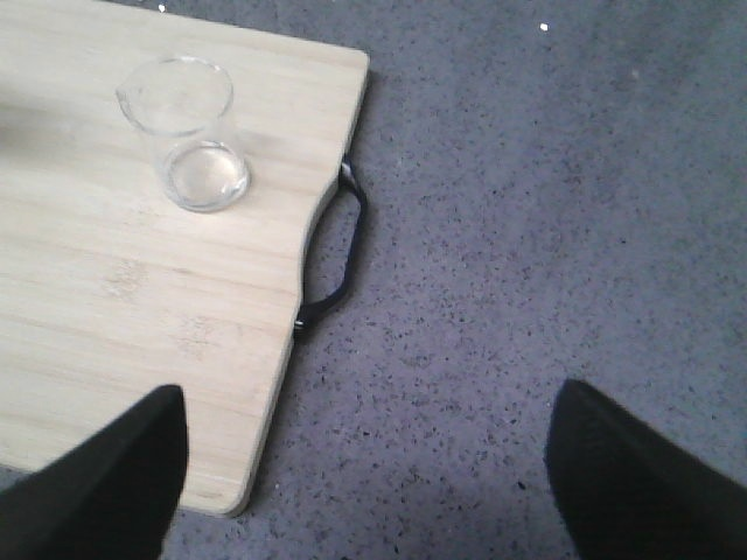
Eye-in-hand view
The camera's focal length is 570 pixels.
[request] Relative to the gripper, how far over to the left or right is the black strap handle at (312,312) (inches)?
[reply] 1.2in left
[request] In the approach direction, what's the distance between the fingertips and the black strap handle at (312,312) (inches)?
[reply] 6.0in
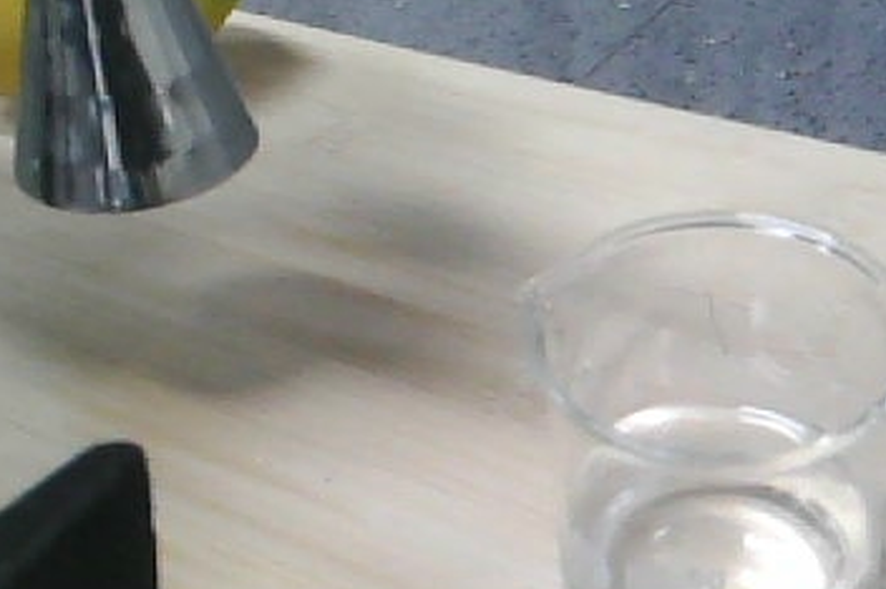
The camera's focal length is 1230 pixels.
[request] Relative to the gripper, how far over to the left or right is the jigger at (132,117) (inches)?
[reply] 3.1in left
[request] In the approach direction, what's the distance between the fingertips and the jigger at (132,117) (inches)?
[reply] 4.0in
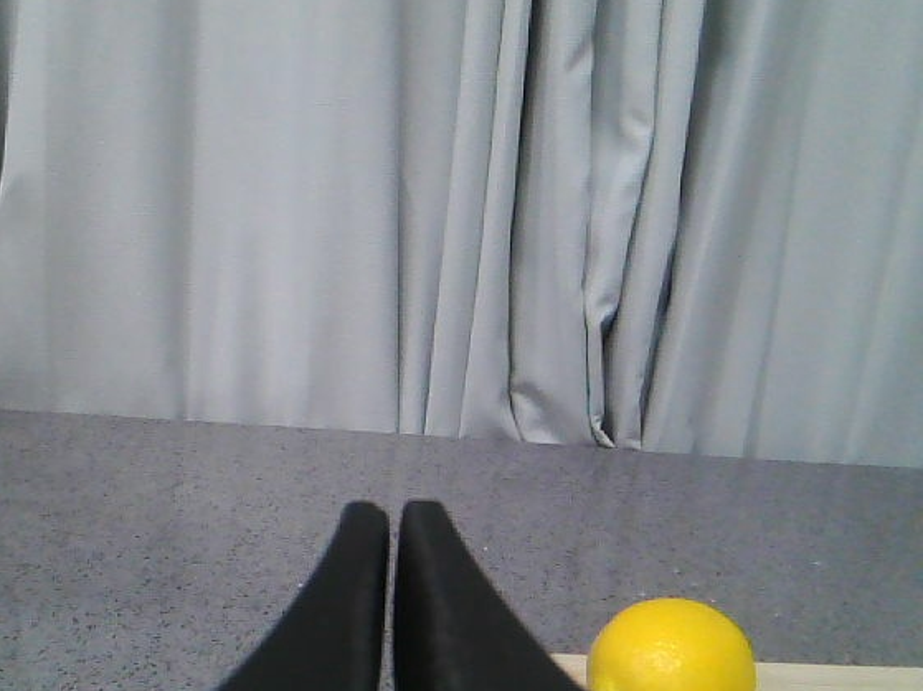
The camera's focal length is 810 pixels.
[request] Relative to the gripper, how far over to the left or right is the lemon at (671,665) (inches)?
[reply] 4.8in right
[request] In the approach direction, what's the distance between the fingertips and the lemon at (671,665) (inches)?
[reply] 7.1in
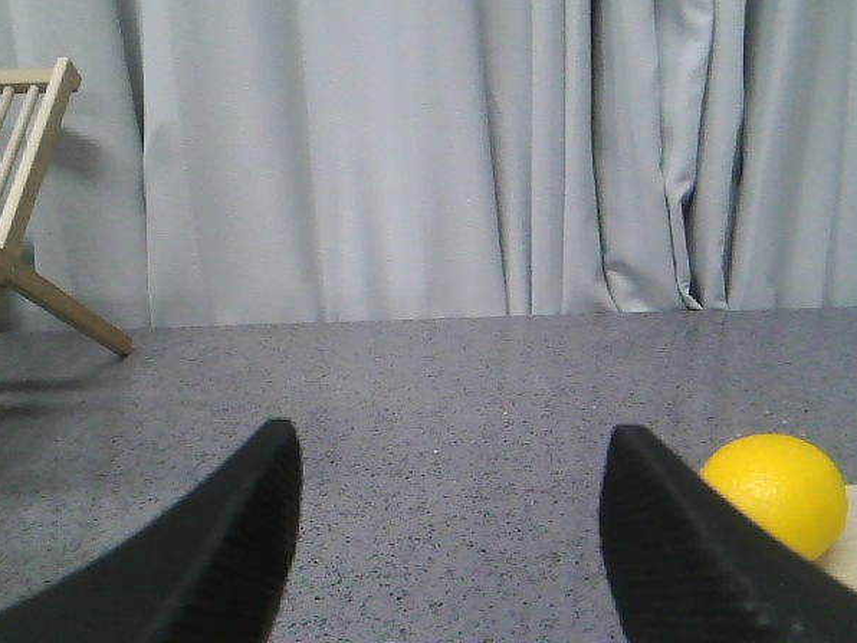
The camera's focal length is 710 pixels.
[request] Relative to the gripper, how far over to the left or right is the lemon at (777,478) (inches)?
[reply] 6.3in right
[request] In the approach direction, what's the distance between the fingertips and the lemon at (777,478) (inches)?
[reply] 7.5in
